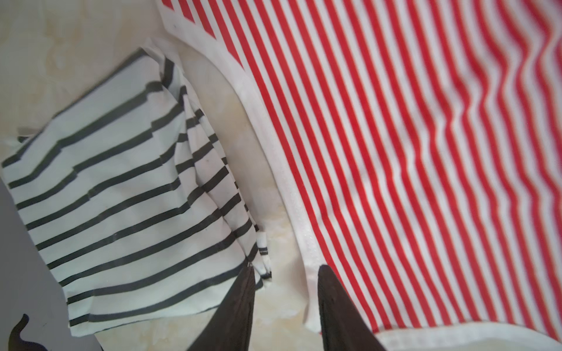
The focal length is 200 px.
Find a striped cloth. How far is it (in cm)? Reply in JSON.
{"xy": [141, 225], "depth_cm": 14.0}
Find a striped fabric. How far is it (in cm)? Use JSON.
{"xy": [410, 94], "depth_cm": 11.7}
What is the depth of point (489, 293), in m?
0.127
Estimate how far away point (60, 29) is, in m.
0.156
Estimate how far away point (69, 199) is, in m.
0.153
